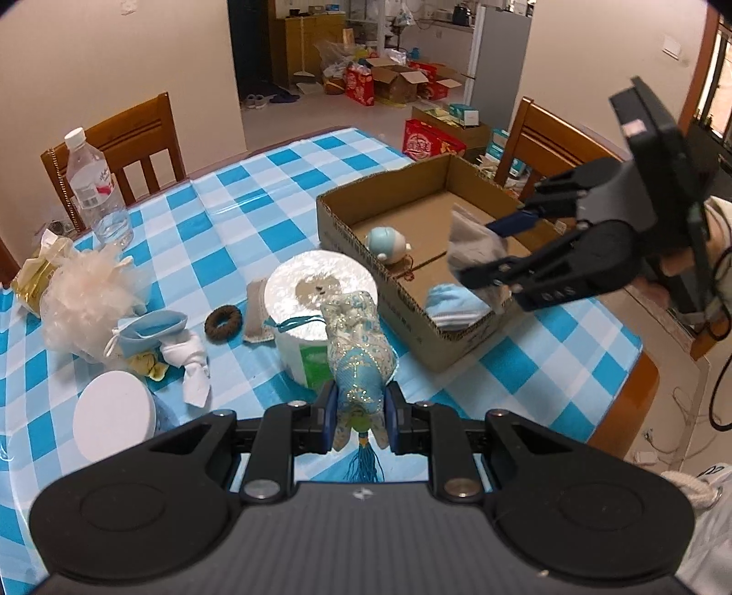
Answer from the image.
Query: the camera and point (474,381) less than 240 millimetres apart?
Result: no
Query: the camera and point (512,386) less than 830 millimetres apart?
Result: yes
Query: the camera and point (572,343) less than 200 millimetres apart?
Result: no
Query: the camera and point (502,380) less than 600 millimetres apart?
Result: yes
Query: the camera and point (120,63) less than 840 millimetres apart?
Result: no
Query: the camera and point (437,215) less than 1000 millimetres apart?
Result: yes
